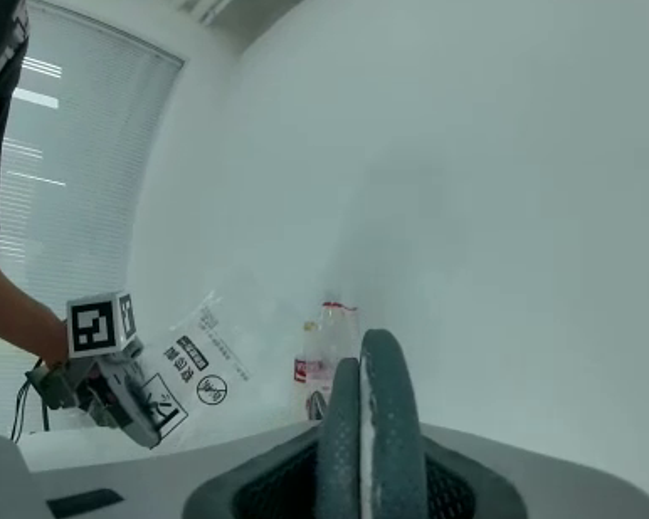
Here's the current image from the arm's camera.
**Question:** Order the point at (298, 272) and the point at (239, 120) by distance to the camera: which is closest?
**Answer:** The point at (298, 272).

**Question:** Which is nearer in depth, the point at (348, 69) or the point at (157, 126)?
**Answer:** The point at (348, 69).

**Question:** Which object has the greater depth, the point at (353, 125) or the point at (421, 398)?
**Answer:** The point at (353, 125).

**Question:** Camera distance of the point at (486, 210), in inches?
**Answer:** 14.2 in.

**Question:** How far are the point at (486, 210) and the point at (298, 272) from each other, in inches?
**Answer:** 16.7 in.

